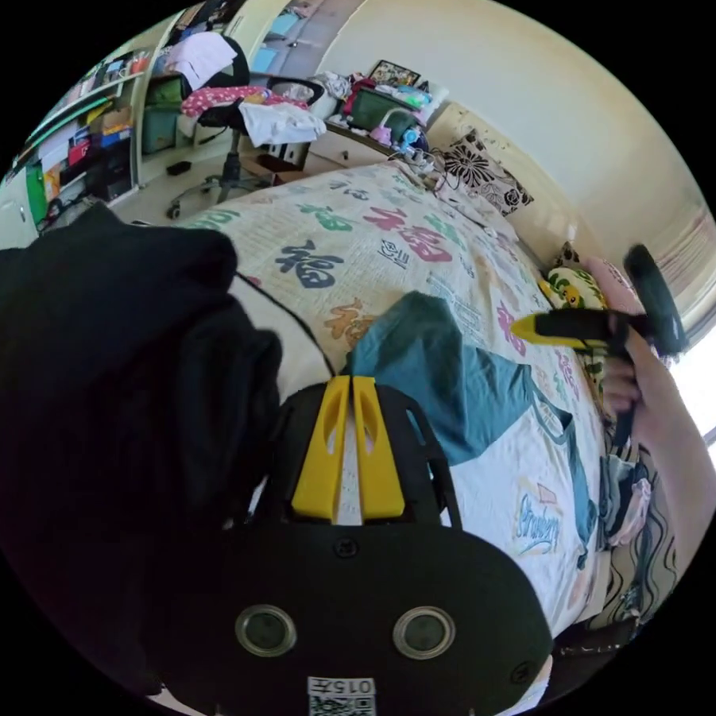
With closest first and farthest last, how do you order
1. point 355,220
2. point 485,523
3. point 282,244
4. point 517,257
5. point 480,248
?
point 485,523
point 282,244
point 355,220
point 480,248
point 517,257

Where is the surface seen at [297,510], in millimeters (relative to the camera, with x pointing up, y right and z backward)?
(-47, -19, -57)

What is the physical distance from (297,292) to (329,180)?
1.706 feet

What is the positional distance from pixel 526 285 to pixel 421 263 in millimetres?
776

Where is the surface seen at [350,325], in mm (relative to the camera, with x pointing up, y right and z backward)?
(40, -9, -270)

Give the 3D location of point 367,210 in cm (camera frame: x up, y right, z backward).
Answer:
(36.6, 2.5, -48.9)

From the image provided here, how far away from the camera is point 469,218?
3.206 ft

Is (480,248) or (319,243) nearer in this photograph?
(319,243)

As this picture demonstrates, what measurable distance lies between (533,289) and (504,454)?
1019 millimetres

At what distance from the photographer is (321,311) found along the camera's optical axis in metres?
0.263

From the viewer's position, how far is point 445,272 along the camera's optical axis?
46.7 centimetres

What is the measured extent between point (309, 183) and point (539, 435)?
31.74 inches

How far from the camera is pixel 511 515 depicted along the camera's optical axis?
0.235 metres

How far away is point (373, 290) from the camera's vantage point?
0.321 meters

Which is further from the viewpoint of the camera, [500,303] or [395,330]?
[500,303]

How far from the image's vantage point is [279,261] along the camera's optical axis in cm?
27.7

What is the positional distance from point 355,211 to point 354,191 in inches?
6.35

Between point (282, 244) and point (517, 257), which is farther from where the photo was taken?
point (517, 257)

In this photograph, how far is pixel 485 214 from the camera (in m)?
0.994

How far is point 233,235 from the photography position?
0.270 m

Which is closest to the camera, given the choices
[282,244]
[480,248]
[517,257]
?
[282,244]

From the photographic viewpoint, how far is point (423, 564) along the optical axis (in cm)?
3.8

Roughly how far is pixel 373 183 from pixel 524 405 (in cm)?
82.6
